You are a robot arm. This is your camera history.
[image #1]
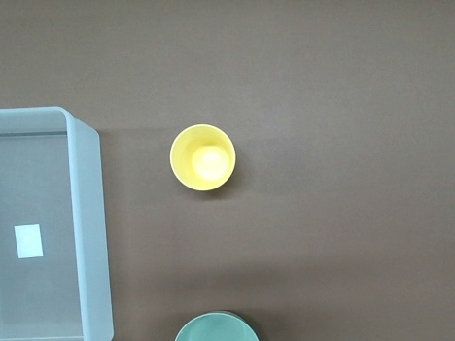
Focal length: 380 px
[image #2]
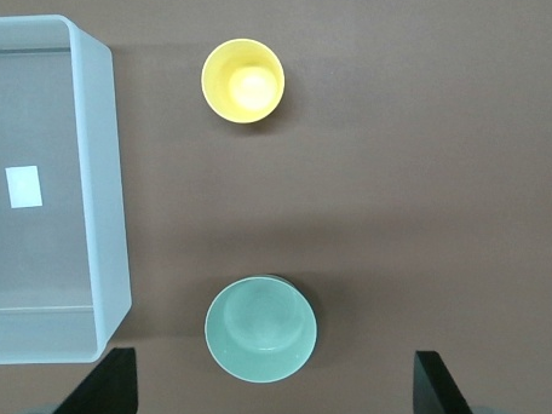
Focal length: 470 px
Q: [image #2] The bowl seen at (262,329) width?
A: 12.3 cm
